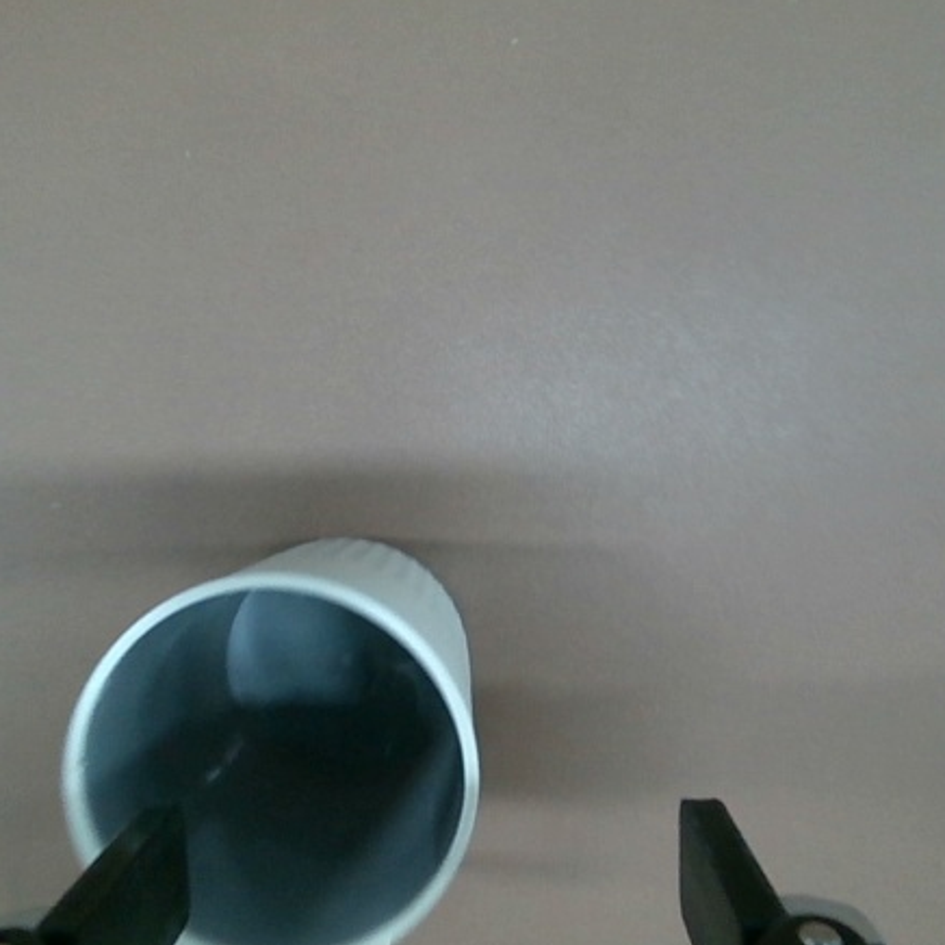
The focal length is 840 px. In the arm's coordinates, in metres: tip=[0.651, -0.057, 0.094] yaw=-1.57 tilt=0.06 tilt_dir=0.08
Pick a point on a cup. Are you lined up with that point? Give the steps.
Cup: pixel (289, 698)
Where the gripper would land: (449, 708)
Offset right in the picture ≈ -0.047 m
Offset up in the picture ≈ 0.002 m
Picture right, in the arm's axes = (cos(yaw), sin(yaw)) = (cos(-1.57), sin(-1.57)) = (0.001, -1.000)
Picture up, in the arm's axes = (-sin(yaw), cos(yaw)) = (1.000, 0.001)
Move = offset right × picture right + offset up × picture up = -0.047 × (0.001, -1.000) + 0.002 × (1.000, 0.001) = (0.002, 0.047) m
Target = tip + move = (0.651, -0.057) + (0.002, 0.047) = (0.653, -0.010) m
Distance to move = √(0.002² + 0.047²) = 0.047 m
Lined up (within 0.02 m)? 0.047 ≥ 0.02, so no
